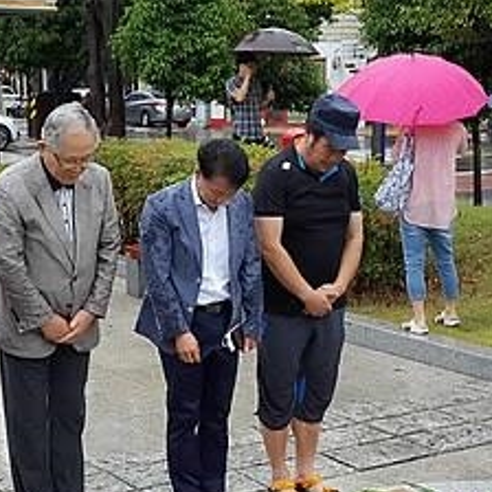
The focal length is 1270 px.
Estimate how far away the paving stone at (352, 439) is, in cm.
677.3
